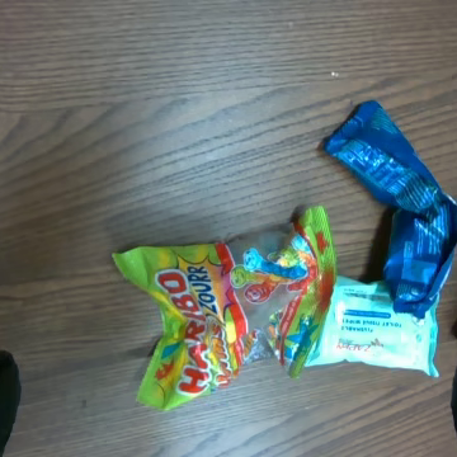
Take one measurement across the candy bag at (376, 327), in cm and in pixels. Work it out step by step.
Actual size ≈ 7.0 cm
Edge pixels: (373, 364), (380, 282)
Size in pixels = √((380 - 373)² + (364 - 282)²) = 82 px
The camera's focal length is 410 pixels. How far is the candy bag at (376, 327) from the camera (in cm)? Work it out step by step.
Distance = focal length × actual size / size in pixels = 410 × 7.0 / 82 = 35.0 cm
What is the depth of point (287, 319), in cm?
33.1
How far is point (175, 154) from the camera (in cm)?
32.3
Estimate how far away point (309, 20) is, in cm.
33.1
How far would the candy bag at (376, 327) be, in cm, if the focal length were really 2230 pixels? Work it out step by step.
Distance = focal length × actual size / size in pixels = 2230 × 7.0 / 82 = 190.4 cm
